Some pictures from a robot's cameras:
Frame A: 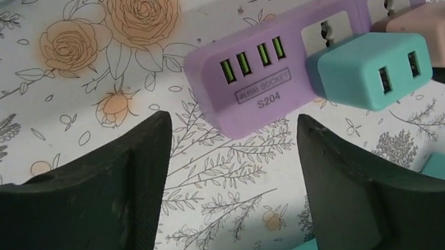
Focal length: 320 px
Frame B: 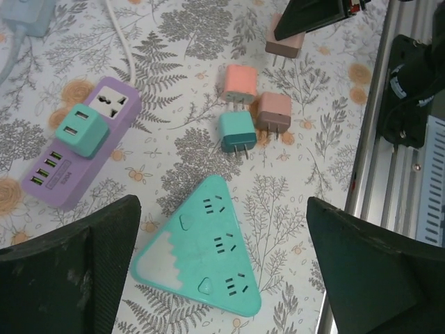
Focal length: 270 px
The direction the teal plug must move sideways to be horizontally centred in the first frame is left.
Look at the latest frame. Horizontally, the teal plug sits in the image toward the left.
